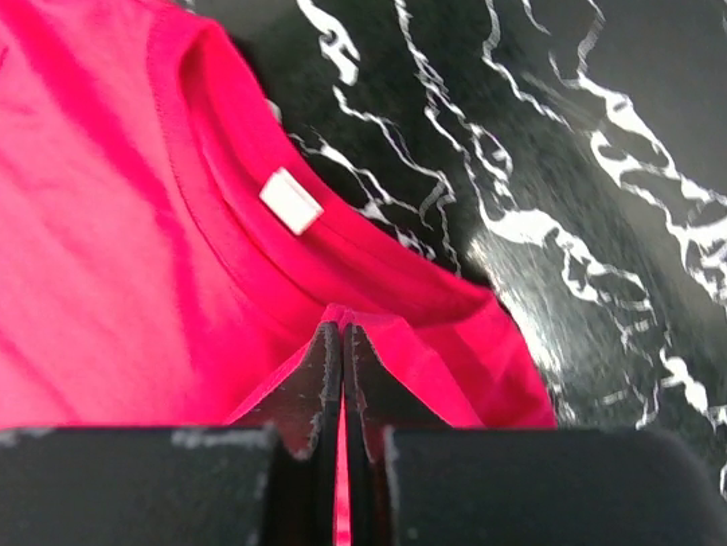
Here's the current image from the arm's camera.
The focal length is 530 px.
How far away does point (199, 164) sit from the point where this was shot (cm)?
24.8

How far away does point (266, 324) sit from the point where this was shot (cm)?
26.8

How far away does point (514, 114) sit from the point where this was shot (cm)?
23.5

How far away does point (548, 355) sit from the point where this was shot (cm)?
25.7

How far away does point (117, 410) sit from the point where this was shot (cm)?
29.5

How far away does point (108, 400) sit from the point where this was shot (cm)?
29.5

